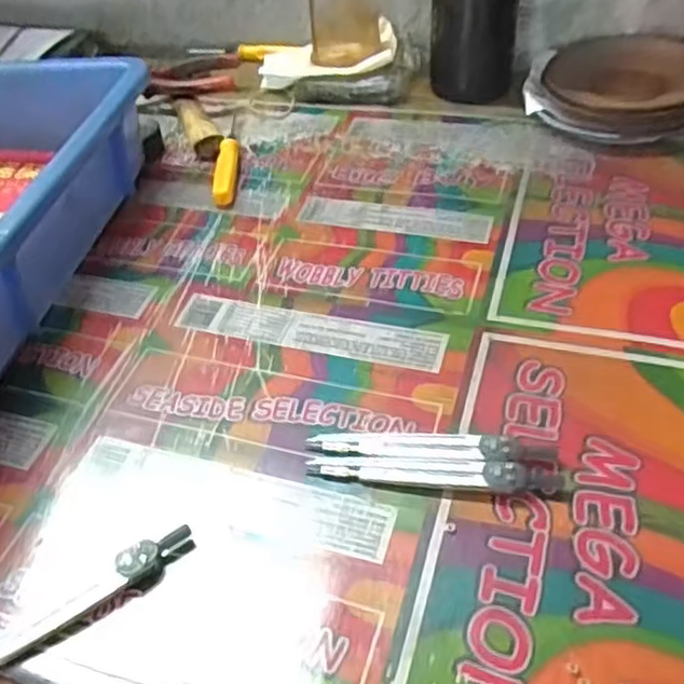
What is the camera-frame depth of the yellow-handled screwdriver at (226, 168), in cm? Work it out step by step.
Edge pixels: (229, 135), (222, 209)
Physical size parallel to the image plane ≈ 5.6 cm
Apparent size = √((229 - 222)² + (209 - 135)²) = 74 px
Focal length ≈ 740 px
Distance from the camera = focal length · physical size / apparent size = 740 · 5.6 / 74 = 56.0 cm
